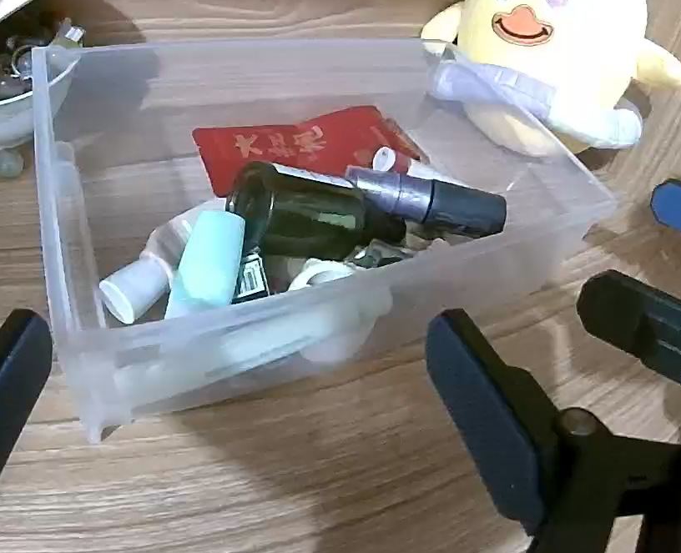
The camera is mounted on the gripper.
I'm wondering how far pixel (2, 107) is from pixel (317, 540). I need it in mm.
Close to 241 mm.
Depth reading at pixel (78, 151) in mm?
The camera is 244 mm from pixel (78, 151).
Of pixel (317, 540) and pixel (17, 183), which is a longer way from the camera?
Pixel (17, 183), I'd say.
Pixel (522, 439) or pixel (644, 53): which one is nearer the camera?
Pixel (522, 439) sits closer.
